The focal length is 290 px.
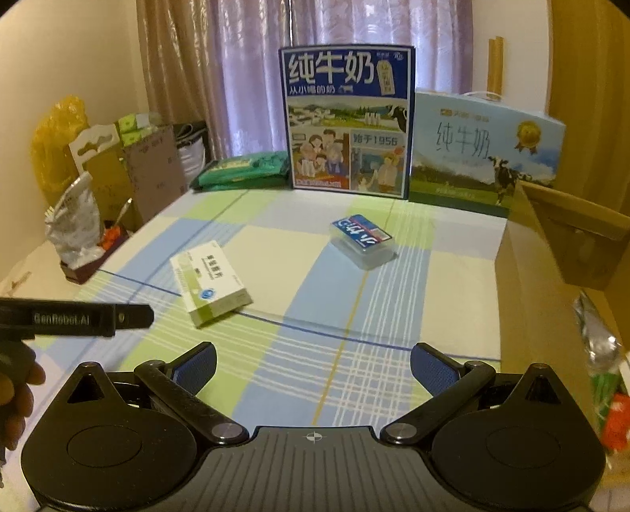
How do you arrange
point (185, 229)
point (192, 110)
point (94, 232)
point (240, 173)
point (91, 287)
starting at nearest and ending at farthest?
point (91, 287)
point (185, 229)
point (240, 173)
point (94, 232)
point (192, 110)

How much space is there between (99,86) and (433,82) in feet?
5.966

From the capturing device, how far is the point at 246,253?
16.53 inches

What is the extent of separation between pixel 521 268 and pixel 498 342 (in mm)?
83

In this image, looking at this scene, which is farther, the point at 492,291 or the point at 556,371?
the point at 492,291

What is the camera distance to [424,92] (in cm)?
40.7

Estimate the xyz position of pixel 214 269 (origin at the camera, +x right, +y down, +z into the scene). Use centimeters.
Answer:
(-12.2, 1.6, 35.1)

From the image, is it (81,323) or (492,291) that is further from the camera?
(492,291)

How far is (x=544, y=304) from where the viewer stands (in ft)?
0.557

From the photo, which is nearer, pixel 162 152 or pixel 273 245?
pixel 273 245

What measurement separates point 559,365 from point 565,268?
0.280 m

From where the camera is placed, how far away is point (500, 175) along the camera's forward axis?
0.427m

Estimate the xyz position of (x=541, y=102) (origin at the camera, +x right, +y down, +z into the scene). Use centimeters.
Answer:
(49.3, -34.7, 44.7)

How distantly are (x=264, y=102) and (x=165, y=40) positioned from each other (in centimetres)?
80.7

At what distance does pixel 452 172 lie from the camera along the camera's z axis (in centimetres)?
46.0

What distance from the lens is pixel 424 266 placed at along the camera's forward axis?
1.231ft

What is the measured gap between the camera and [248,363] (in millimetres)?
271

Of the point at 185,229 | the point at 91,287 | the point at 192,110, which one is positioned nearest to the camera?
the point at 91,287

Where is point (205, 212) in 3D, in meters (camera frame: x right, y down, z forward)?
(-0.203, -0.083, 0.528)

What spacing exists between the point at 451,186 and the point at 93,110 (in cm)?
185.3

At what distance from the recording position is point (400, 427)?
0.181 ft

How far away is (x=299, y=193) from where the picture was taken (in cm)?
56.8

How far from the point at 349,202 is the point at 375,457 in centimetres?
49.8
